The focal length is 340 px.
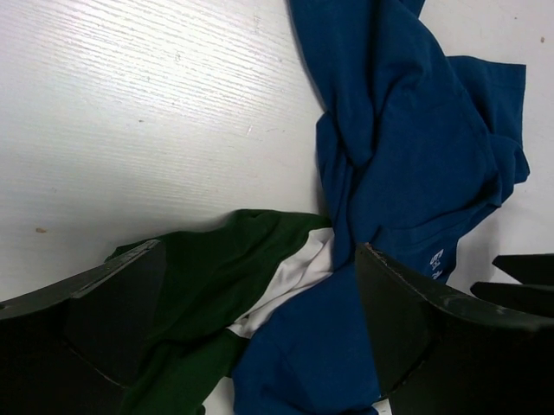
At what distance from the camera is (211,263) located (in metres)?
0.25

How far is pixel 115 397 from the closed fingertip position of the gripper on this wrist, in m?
0.07

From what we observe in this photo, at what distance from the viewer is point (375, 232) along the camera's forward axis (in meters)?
0.30

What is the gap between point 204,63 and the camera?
0.24m

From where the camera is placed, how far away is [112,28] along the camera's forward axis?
21.7cm

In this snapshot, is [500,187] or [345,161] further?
[500,187]

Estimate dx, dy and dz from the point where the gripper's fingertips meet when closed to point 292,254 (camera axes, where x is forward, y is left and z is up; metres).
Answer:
(0.142, -0.024, -0.021)

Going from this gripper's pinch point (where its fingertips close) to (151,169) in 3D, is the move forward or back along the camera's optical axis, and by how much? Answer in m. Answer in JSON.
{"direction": "forward", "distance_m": 0.099}

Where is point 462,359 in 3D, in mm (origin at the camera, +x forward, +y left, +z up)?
(65, -37, -29)

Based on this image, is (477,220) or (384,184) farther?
(477,220)

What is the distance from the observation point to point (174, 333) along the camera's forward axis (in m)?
0.27

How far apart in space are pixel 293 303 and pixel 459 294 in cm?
20.9

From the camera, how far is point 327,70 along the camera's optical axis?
0.894 ft

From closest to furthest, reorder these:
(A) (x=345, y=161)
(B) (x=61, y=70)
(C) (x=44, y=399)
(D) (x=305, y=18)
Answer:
(C) (x=44, y=399), (B) (x=61, y=70), (D) (x=305, y=18), (A) (x=345, y=161)

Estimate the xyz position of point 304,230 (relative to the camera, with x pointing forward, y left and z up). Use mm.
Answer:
(291, -29, -17)

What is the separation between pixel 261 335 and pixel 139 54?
0.23 metres

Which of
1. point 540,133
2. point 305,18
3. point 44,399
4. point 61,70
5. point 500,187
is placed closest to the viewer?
point 44,399

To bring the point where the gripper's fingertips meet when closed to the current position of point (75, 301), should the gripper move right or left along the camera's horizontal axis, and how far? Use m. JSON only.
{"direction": "left", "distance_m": 0.043}

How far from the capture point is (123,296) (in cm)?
10.8

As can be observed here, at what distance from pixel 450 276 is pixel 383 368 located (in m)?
0.35

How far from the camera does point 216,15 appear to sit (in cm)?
24.0

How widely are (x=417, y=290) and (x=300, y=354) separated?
8.89 inches

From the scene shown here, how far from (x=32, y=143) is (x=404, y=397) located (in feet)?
0.80

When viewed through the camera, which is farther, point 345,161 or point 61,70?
point 345,161

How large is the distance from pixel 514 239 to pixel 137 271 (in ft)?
1.65

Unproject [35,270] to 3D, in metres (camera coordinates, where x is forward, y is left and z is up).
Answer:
(0.235, 0.165, -0.042)

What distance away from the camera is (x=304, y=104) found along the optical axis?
0.926ft
